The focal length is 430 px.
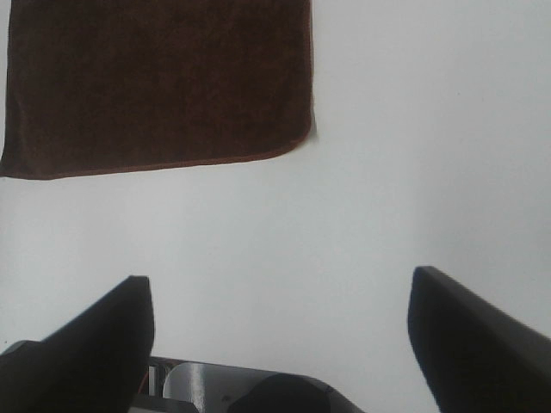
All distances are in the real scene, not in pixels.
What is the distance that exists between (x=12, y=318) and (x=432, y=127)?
426mm

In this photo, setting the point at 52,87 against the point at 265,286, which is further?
the point at 52,87

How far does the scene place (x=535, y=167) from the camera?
0.269 meters

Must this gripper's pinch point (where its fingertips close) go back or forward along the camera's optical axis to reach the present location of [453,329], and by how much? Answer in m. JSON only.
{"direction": "back", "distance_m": 0.025}

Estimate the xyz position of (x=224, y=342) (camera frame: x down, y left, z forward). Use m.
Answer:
(0.120, 0.041, 0.346)

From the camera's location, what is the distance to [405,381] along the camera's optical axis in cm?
29.4

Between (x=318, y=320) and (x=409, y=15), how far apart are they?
225mm

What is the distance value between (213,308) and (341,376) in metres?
0.111

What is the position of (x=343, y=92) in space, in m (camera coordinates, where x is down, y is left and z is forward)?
(-0.073, -0.049, 0.316)

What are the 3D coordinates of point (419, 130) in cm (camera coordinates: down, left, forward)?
(-4.2, -9.8, 29.5)

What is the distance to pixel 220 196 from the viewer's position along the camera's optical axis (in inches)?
13.81

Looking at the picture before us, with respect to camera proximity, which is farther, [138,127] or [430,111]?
[138,127]

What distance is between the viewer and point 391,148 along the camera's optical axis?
30.2cm

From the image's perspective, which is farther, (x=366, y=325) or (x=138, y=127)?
(x=138, y=127)

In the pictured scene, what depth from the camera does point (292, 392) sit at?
12.53 inches

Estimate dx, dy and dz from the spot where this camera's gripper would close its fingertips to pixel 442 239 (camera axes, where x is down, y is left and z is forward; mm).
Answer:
(1, -110, 168)

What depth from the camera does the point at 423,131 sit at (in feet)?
0.967

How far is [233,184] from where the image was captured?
34.7 centimetres

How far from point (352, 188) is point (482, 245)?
0.300ft

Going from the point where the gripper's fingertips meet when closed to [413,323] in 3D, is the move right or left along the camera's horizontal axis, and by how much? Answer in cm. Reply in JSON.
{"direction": "right", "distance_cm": 3.7}

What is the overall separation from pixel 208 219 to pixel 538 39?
262 mm

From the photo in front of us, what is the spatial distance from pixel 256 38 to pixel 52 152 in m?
0.226

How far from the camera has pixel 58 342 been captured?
84 millimetres

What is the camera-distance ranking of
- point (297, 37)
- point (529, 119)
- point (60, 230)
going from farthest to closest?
point (60, 230), point (297, 37), point (529, 119)

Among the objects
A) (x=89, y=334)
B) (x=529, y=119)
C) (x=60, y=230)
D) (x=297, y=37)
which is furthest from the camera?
(x=60, y=230)

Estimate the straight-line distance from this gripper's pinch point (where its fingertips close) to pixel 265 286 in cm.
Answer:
21.8

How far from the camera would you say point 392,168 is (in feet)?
0.989
